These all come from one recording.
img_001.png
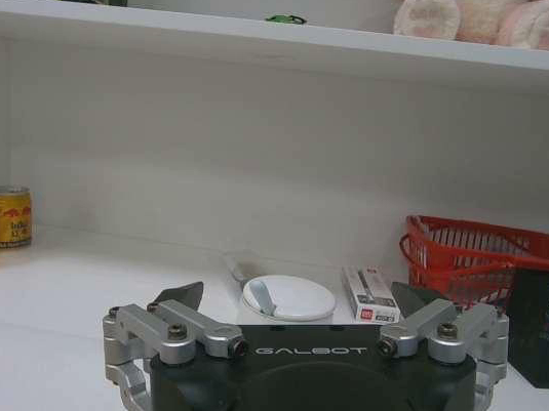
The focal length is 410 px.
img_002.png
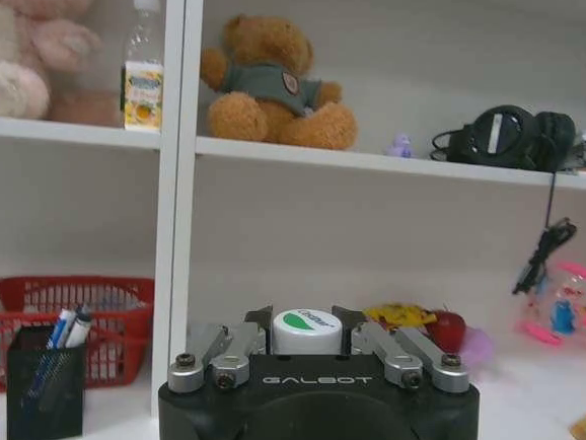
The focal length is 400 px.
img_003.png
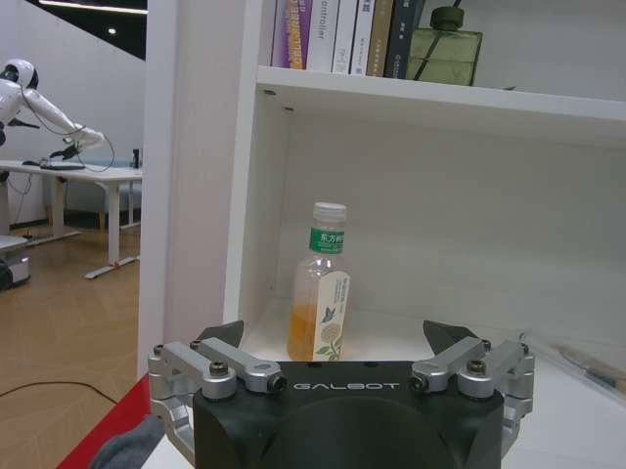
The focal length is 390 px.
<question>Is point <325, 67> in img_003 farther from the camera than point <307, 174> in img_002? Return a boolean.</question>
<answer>False</answer>
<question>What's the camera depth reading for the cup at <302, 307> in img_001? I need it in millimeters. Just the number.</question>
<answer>339</answer>
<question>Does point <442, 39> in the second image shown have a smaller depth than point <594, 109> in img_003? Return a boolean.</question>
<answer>False</answer>
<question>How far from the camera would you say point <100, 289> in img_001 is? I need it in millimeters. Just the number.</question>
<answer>537</answer>
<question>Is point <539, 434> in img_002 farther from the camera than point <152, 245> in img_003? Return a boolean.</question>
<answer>False</answer>
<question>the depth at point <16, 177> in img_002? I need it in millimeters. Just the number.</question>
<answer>611</answer>
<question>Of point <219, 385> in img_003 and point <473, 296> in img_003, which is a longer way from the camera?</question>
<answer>point <473, 296> in img_003</answer>
